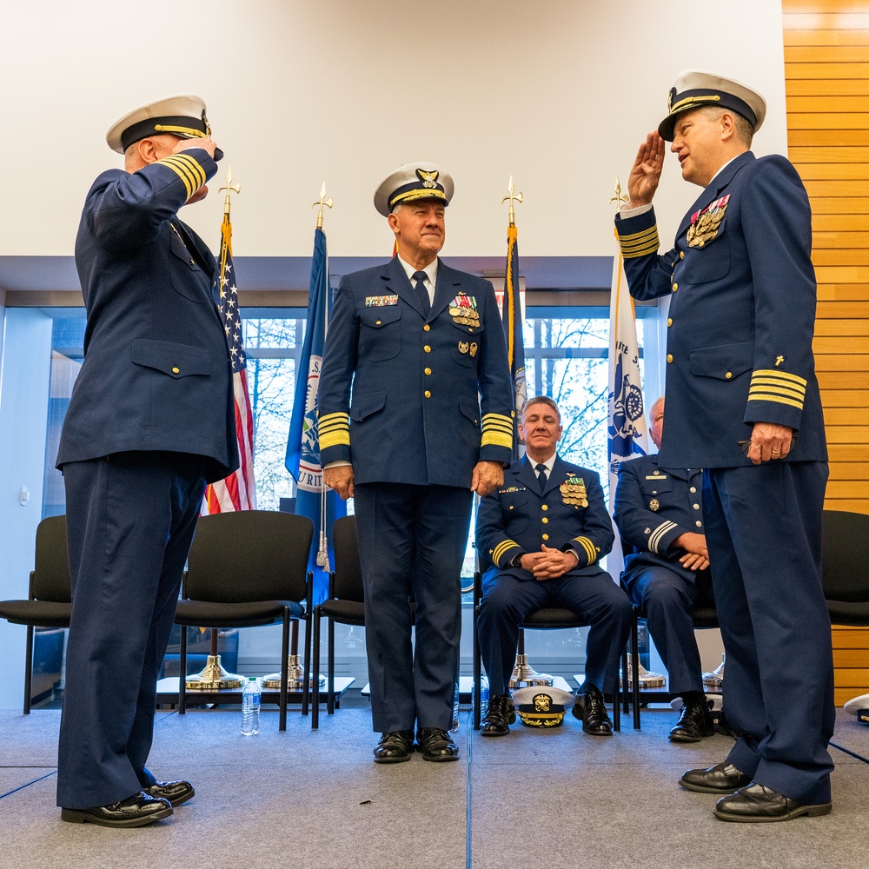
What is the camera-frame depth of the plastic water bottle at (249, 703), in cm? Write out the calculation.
Opposite edges: (251, 679), (251, 735)
Real size parallel to the image plane ≈ 21.8 cm
Apparent size = 735 - 679 = 56 px
Focal length ≈ 860 px
Distance = focal length × real size / apparent size = 860 × 21.8 / 56 = 334.8 cm
